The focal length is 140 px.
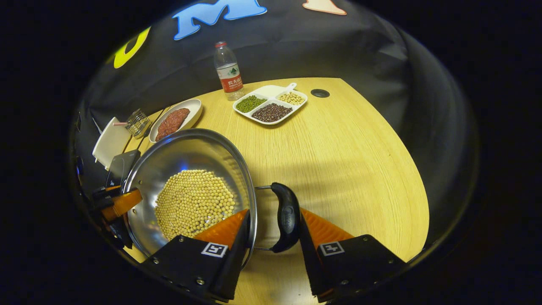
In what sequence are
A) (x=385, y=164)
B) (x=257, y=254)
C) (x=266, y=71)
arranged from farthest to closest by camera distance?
(x=266, y=71)
(x=385, y=164)
(x=257, y=254)

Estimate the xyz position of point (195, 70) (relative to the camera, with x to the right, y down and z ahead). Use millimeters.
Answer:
(-286, -361, 352)

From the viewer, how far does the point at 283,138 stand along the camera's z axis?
0.822 ft

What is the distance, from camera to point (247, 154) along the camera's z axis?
0.24 meters

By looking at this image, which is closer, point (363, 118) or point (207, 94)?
point (363, 118)

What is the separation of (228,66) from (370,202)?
0.45 m

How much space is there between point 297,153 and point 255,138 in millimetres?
87

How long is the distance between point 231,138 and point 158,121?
0.33 metres

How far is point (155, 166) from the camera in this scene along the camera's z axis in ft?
0.64

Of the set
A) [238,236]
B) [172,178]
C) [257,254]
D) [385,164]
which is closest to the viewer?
[238,236]

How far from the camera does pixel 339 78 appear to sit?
0.40 meters

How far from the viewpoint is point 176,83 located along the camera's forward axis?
0.38m

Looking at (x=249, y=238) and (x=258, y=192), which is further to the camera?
(x=258, y=192)

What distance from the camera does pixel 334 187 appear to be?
0.593 feet

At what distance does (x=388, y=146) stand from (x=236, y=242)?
31.3cm

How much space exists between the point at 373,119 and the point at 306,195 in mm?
270

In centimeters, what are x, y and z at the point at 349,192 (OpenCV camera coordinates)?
(11.6, 6.1, 17.2)

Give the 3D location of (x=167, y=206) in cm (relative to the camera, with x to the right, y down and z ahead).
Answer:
(-19.5, 10.8, 18.3)

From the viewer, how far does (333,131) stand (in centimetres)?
24.6

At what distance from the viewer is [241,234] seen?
0.09 m

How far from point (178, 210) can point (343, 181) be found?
10.96 inches

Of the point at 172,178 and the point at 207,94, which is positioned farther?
the point at 207,94

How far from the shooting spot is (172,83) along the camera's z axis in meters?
0.37
